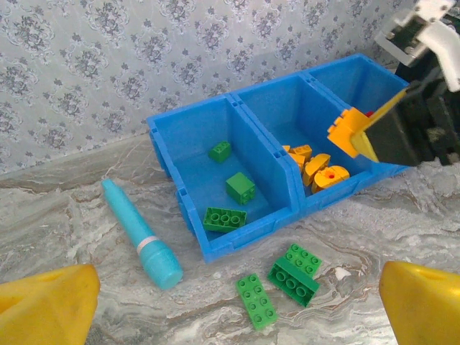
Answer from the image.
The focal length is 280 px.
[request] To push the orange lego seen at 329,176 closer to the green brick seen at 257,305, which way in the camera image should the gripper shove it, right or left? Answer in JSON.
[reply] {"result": "left"}
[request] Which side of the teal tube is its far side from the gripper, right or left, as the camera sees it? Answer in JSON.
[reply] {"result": "left"}
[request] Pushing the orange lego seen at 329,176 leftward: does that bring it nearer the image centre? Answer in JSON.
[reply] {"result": "yes"}
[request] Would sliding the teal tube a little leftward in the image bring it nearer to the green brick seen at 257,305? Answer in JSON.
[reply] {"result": "no"}
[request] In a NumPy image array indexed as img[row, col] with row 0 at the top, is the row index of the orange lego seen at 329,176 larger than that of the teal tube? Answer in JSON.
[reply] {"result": "no"}
